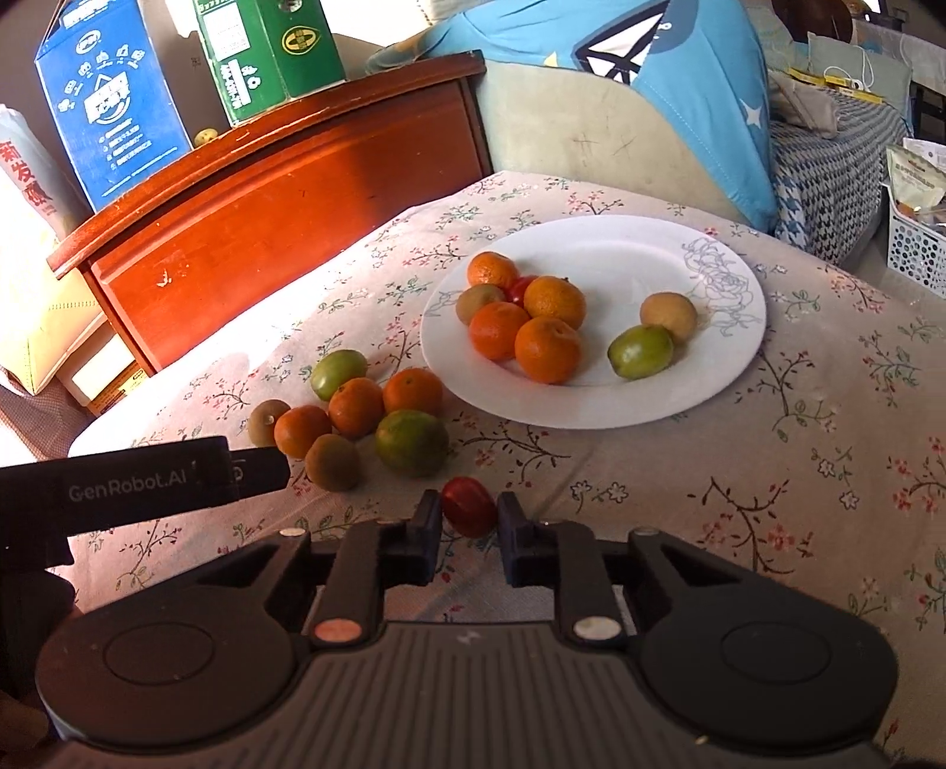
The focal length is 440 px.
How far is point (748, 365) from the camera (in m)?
0.172
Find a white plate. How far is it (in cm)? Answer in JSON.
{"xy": [619, 260], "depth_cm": 27.4}
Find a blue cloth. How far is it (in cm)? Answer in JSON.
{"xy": [691, 57], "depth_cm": 21.2}
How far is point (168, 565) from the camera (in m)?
0.189
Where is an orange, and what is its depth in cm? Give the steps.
Position in the image: (547, 343)
Endpoints: (547, 317), (547, 383)
Apparent size = 383 - 317 = 66 px
True size ≈ 3.1 cm
Distance from the camera = focal length × true size / apparent size = 440 × 3.1 / 66 = 20.7 cm
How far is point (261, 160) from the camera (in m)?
0.336
